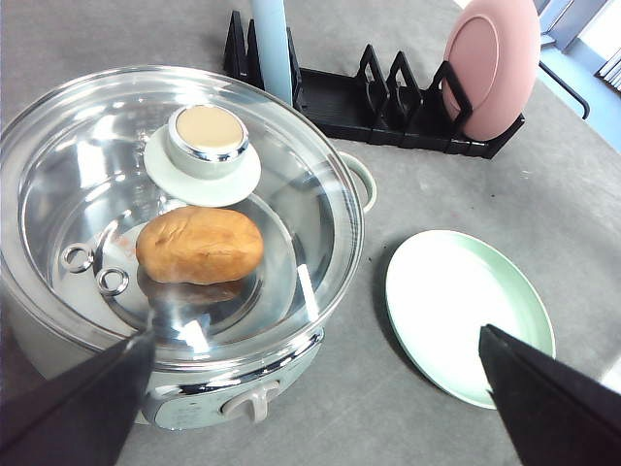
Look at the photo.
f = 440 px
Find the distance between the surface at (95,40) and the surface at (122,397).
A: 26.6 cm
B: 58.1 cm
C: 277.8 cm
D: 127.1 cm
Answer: B
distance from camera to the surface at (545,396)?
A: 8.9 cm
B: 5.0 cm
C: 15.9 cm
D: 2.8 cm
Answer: A
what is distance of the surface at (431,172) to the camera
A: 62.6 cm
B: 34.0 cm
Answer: A
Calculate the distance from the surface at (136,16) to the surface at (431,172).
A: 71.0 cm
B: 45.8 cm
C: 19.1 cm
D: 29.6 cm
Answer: B
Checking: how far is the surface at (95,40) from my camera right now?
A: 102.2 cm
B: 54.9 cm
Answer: B
